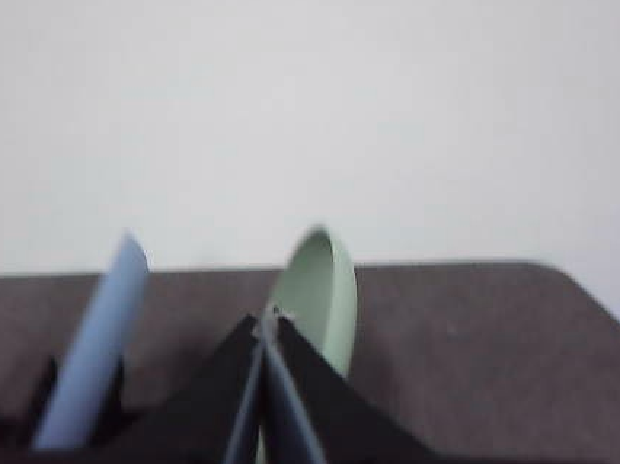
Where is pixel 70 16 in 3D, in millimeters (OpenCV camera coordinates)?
(-261, -236, 696)

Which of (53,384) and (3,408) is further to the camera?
(3,408)

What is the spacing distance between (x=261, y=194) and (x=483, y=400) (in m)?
0.36

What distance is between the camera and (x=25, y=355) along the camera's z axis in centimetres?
64.1

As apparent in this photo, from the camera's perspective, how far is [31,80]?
72.0 cm

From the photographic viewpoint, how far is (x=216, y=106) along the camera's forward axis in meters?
0.75

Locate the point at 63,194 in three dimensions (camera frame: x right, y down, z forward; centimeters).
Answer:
(-29.9, -4.6, 78.1)

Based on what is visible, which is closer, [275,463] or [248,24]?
[275,463]

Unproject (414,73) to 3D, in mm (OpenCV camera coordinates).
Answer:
(120, -183, 757)

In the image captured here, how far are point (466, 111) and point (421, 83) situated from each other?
6.5cm

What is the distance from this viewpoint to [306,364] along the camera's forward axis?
4.22 inches

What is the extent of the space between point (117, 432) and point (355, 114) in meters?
0.44

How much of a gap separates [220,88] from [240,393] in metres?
0.68

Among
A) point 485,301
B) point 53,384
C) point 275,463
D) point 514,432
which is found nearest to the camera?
point 275,463

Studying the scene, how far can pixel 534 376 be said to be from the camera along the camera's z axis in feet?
2.09

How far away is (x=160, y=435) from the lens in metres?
0.08

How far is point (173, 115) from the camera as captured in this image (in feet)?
2.47

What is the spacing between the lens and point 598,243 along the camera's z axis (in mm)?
868

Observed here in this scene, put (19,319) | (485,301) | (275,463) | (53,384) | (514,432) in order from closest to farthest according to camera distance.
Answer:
(275,463) → (53,384) → (514,432) → (19,319) → (485,301)

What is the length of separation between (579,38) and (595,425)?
0.43 m

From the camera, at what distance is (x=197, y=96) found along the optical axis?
29.38 inches

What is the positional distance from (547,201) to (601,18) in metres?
0.22

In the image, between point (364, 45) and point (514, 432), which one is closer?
point (514, 432)
